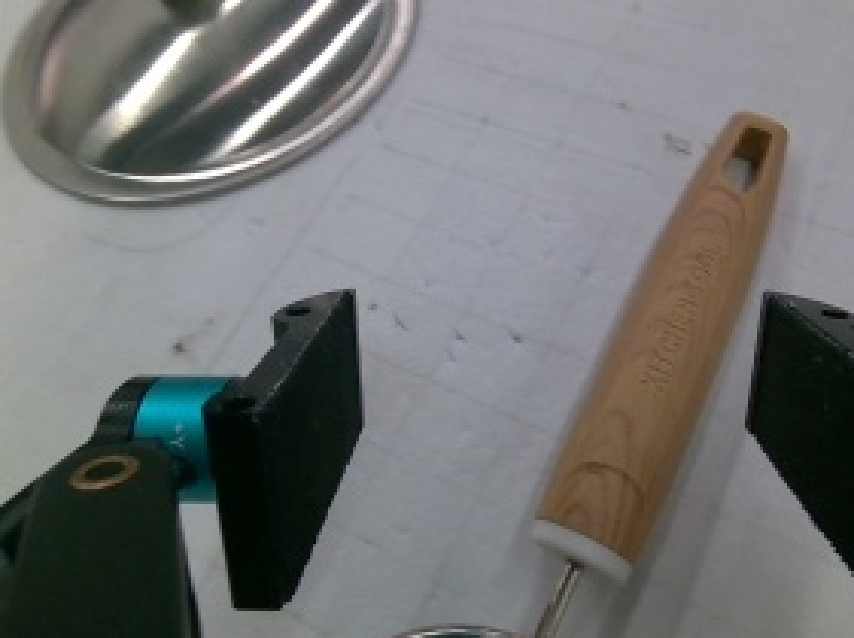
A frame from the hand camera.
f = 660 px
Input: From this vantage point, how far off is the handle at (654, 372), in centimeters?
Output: 13.9 centimeters
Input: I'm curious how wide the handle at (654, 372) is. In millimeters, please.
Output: 23 millimeters
